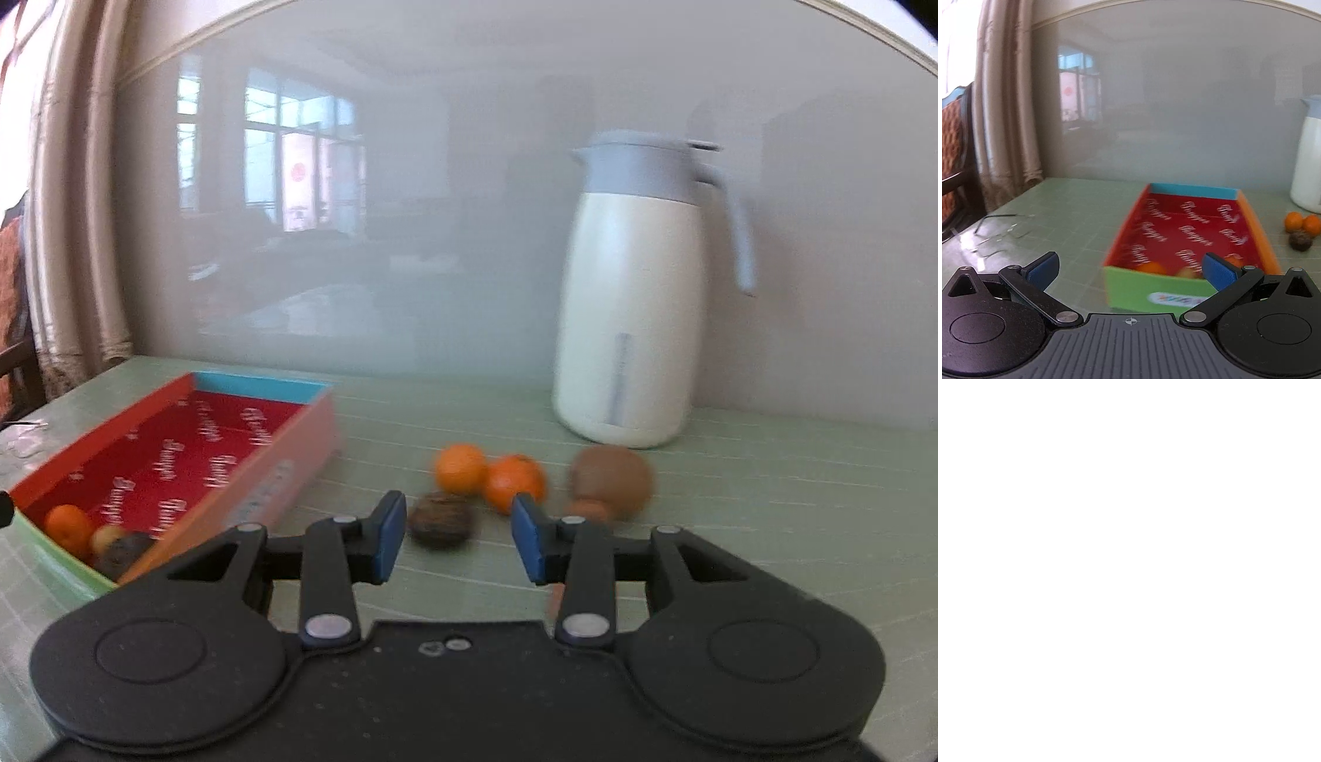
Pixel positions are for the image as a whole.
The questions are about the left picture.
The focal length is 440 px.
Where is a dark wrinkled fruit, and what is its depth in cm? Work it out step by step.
Location: (441, 519)
Edge pixels: (439, 550), (442, 491)
Size in the image = sqrt((442 - 439)**2 + (550 - 491)**2) = 59 px
Real size ~ 3.6 cm
Depth = focal length * real size / size in the image = 440 * 3.6 / 59 = 26.8 cm
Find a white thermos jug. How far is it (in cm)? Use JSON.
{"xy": [636, 293], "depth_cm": 31.3}
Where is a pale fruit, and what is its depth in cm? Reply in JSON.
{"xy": [107, 538], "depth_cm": 20.1}
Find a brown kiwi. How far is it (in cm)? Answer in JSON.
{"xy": [613, 475], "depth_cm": 26.4}
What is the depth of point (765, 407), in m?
0.428
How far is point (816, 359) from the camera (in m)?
0.389
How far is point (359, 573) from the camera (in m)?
0.090
